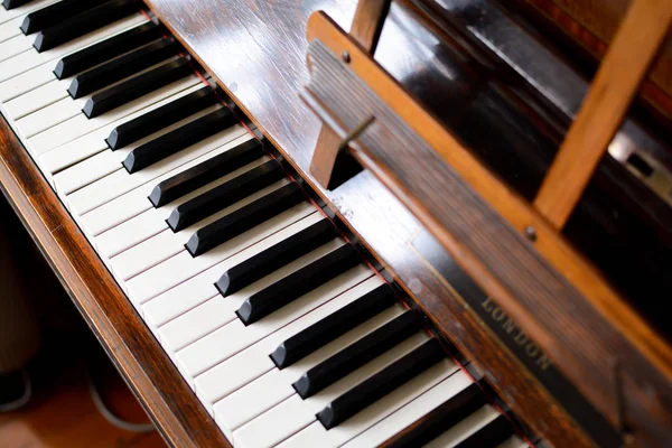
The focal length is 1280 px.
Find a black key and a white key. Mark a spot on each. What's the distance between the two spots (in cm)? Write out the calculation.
Black key: pixel (381, 383), depth ≈ 82.0 cm
White key: pixel (263, 326), depth ≈ 84.6 cm
Difference across the image ≈ 8.4 cm
Depth difference = 84.6 - 82.0 = 2.6 cm
Straight-line distance = √(difference across the image² + depth difference²) = √(8.4² + 2.6²) = 8.8 cm
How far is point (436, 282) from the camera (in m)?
0.82
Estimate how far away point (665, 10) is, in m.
0.62
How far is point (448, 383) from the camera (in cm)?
82.8
